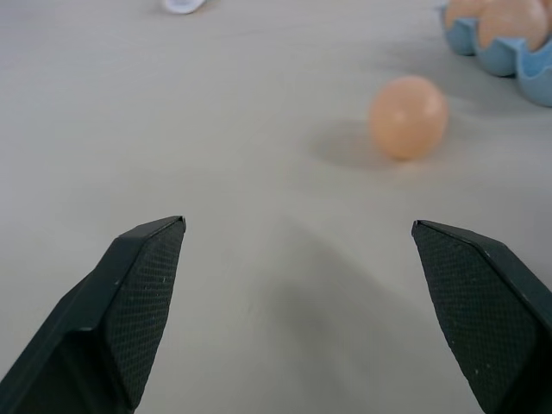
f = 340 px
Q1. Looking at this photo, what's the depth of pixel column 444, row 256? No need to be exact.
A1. Somewhere near 0.09 m.

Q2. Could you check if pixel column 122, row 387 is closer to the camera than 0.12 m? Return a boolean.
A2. True

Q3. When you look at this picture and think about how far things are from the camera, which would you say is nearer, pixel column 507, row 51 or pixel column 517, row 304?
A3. Pixel column 517, row 304, it seems.

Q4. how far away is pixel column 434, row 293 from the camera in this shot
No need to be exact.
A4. Pixel column 434, row 293 sits about 0.09 m away.

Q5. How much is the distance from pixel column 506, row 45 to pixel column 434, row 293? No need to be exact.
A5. It's about 0.23 m.

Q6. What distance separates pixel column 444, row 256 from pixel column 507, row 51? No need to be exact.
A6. approx 0.23 m

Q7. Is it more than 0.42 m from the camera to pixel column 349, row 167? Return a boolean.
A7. False

